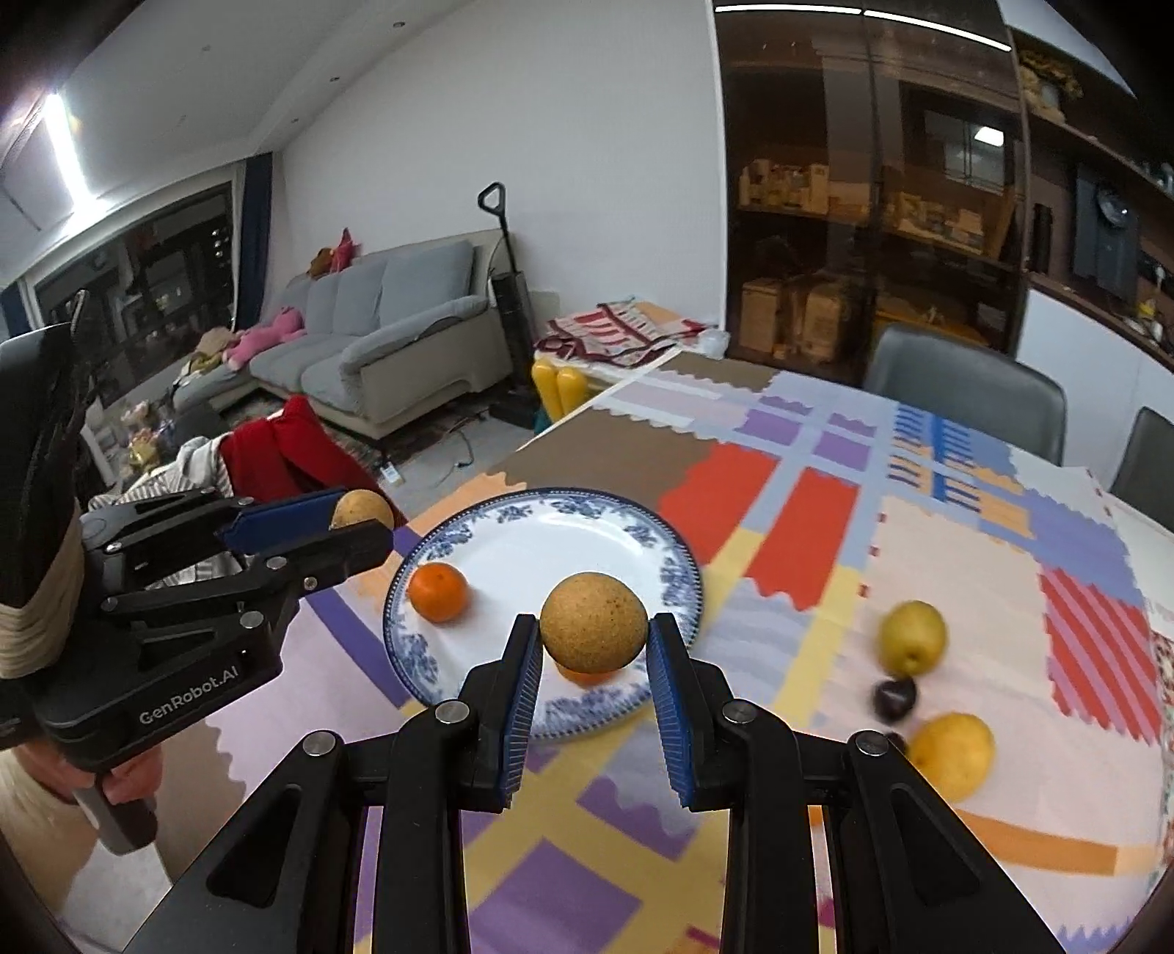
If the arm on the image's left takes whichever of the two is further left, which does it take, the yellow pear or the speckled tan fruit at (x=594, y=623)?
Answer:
The speckled tan fruit
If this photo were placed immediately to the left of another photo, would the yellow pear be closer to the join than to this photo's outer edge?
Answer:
Yes
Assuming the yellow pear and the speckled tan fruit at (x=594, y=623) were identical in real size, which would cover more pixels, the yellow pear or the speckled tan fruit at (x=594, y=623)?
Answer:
The speckled tan fruit
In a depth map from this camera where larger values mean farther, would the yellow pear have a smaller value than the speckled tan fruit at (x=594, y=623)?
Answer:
No
